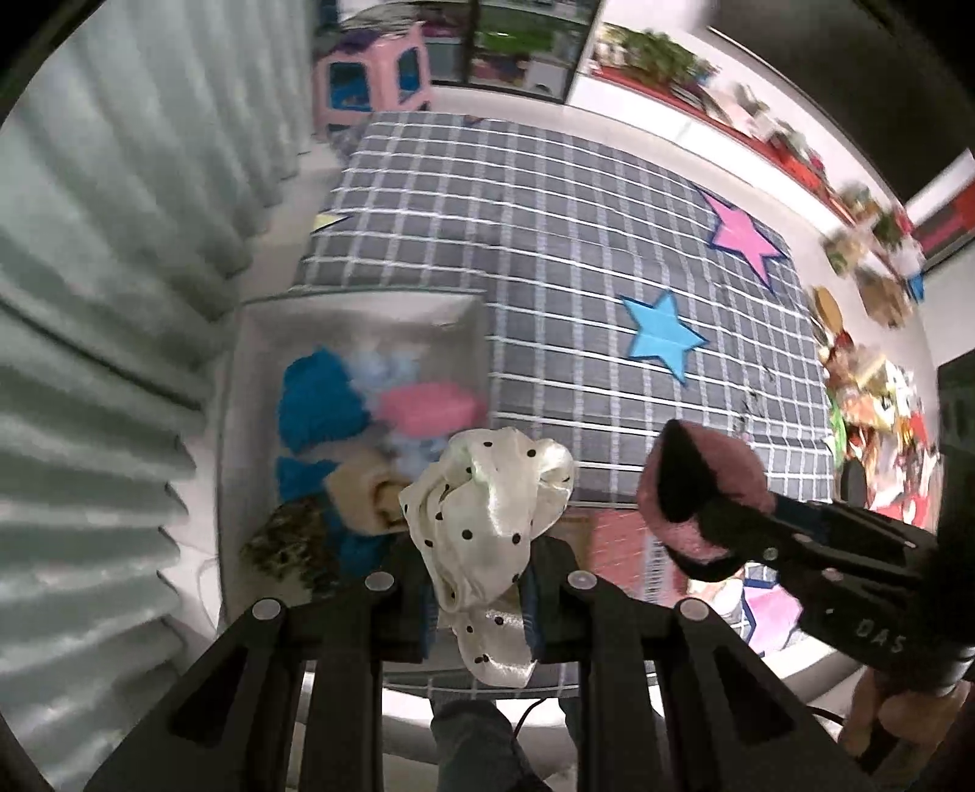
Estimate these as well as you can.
What is the longest measurement of the pink foam block seen at (428, 408)?
A: 4 cm
B: 8 cm
C: 11 cm
D: 6 cm

B

Tell me: the blue cloth seen at (320, 408) or the pink foam block seen at (428, 408), which is nearer the camera?
A: the blue cloth
B: the pink foam block

B

